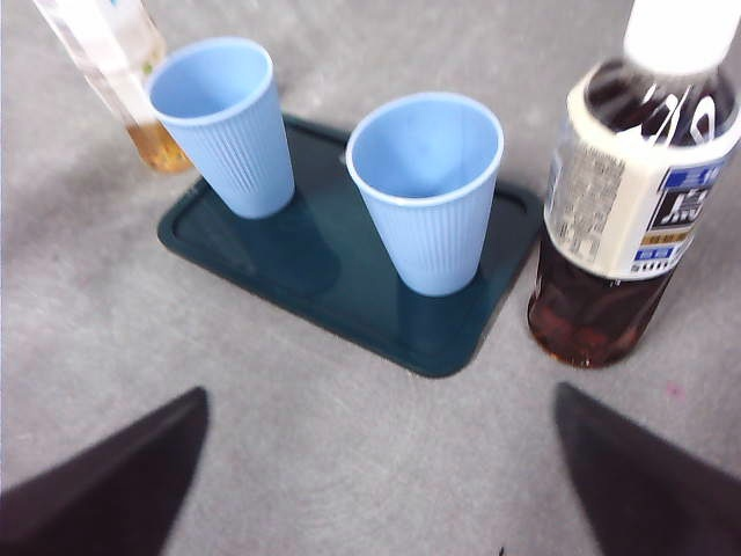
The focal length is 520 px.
Moving straight from the camera at a steady speed, which of the dark tea bottle @ (652, 127) or the blue cup @ (212, 92) would be reached later?
the blue cup
After img = np.flipud(img), which side of the dark tea bottle @ (652, 127) is the blue cup @ (212, 92) on, left or right?
left
In a left-right flipped copy of this picture, which side would the dark tea bottle @ (652, 127) be on relative to the blue cup @ (212, 92), right or left?
left
